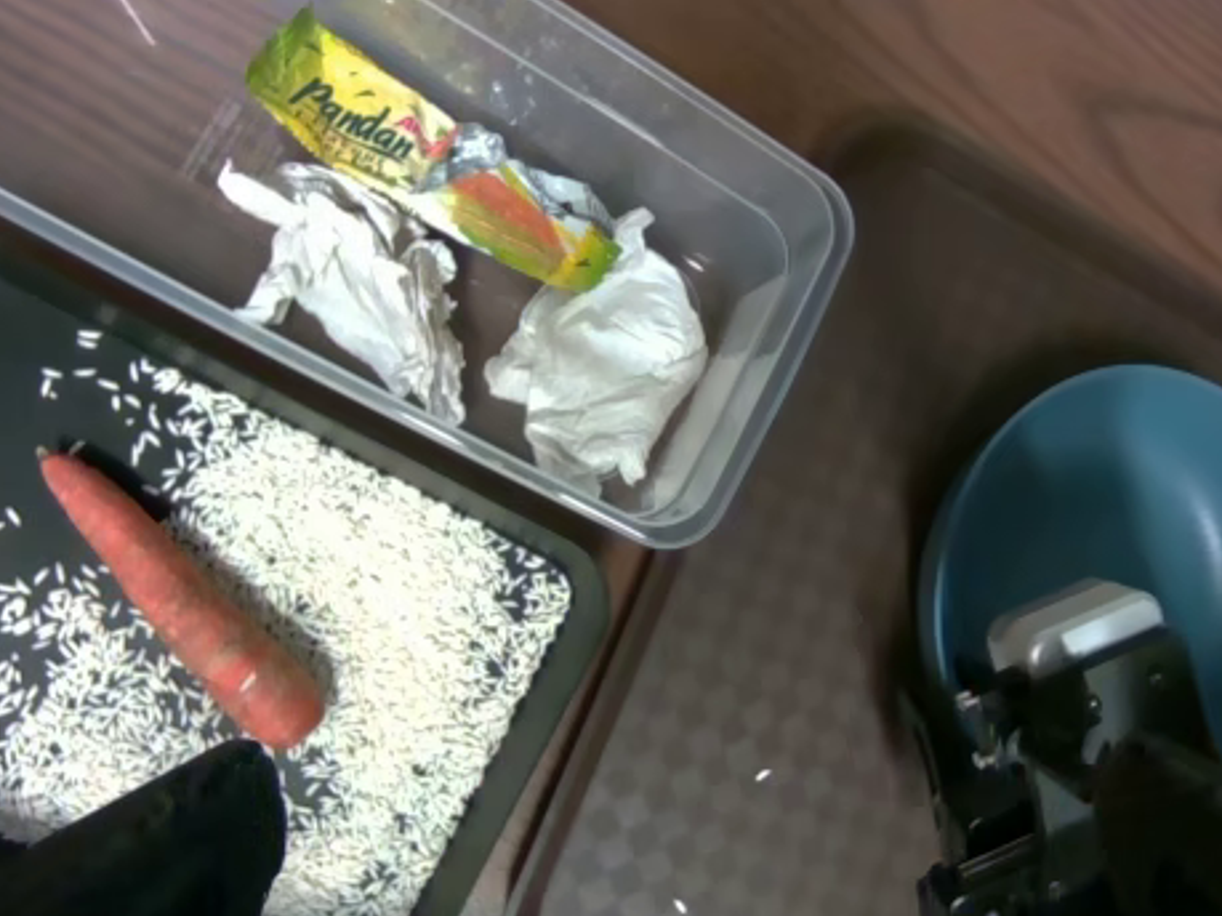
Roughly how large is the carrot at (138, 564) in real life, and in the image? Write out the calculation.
Actual size ≈ 12.8 cm
Edges: (41, 467), (308, 734)
Size in pixels = sqrt((308 - 41)^2 + (734 - 467)^2) = 378 px
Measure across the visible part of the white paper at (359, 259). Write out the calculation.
Actual size ≈ 5.2 cm
Edges: (325, 327), (389, 201)
Size in pixels = sqrt((389 - 325)^2 + (327 - 201)^2) = 141 px
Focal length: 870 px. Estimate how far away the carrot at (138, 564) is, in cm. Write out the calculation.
Distance from the camera = focal length * actual size / size in pixels = 870 * 12.8 / 378 = 29.5 cm
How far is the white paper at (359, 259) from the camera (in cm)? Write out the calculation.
Distance from the camera = focal length * actual size / size in pixels = 870 * 5.2 / 141 = 32.1 cm
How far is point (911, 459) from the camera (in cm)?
38.8
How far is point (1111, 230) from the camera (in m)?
0.422
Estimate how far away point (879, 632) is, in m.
0.378
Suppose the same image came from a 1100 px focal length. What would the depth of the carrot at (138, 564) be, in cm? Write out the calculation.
Distance from the camera = focal length * actual size / size in pixels = 1100 * 12.8 / 378 = 37.2 cm
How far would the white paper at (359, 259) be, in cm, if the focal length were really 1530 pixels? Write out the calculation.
Distance from the camera = focal length * actual size / size in pixels = 1530 * 5.2 / 141 = 56.4 cm
